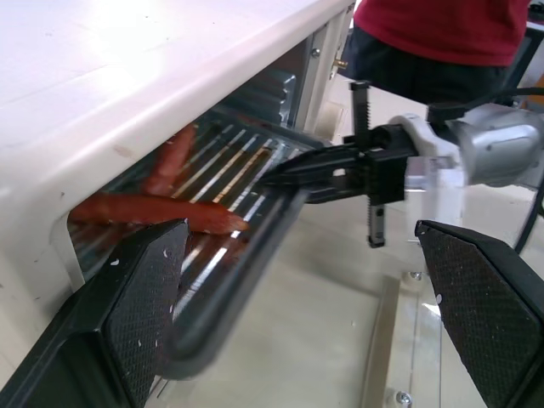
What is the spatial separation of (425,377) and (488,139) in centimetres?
16.6

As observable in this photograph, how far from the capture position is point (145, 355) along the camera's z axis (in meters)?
0.069

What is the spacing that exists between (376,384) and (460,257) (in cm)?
17.9

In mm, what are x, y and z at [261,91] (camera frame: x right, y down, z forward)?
(-9, -100, 294)

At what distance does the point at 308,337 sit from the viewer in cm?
23.8

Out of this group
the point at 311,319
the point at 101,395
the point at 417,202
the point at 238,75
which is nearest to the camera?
the point at 101,395

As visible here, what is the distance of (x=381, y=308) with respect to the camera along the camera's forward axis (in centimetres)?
26.5

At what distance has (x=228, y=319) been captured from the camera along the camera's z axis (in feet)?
0.509

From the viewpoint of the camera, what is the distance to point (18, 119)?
3.03 inches

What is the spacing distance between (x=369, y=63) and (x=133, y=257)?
92.0 centimetres

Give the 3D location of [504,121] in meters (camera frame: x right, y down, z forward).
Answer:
(0.158, -0.057, 0.225)

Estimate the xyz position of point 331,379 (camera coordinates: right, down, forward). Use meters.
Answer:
(0.039, 0.115, 0.219)

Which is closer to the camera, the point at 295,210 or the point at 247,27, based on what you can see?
the point at 247,27

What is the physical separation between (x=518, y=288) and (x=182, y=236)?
0.081 m

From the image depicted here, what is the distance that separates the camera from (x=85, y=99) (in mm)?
86

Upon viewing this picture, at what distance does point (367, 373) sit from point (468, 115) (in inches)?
7.52

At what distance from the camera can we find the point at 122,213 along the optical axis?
0.193m

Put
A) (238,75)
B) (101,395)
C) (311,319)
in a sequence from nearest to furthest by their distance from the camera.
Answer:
(101,395) < (238,75) < (311,319)

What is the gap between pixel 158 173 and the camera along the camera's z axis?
21.7 cm

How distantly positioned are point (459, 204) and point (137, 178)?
0.656 ft

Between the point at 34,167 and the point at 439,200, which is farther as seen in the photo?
the point at 439,200

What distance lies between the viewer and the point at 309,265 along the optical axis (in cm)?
28.4

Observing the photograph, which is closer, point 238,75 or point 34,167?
point 34,167
